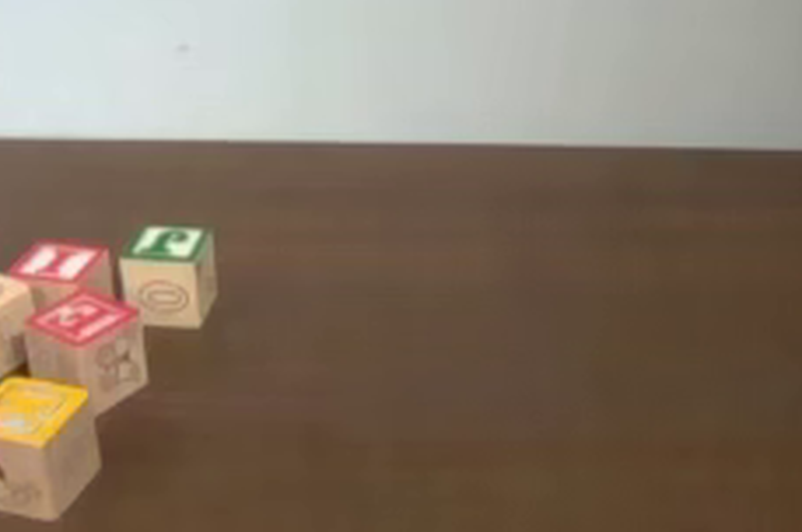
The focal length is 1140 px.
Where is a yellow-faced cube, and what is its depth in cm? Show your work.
Pixel: (26, 432)
Endpoints: (16, 378), (44, 519)
Apparent span = √((44 - 16)² + (519 - 378)²) = 144 px
Actual span ≈ 4.6 cm
Distance from the camera = focal length · actual span / apparent span = 1140 · 4.6 / 144 = 36.4 cm
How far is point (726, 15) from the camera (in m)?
0.612
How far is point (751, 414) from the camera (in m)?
0.425
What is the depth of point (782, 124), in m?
0.646
